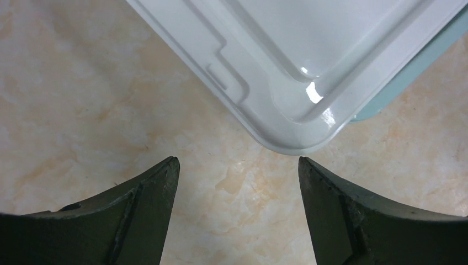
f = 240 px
Left or right of the gripper: the white tray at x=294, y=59? -> Right.
how far in front of the tool tip is the white tray, along the approach
Use m. -> About 0.035 m.
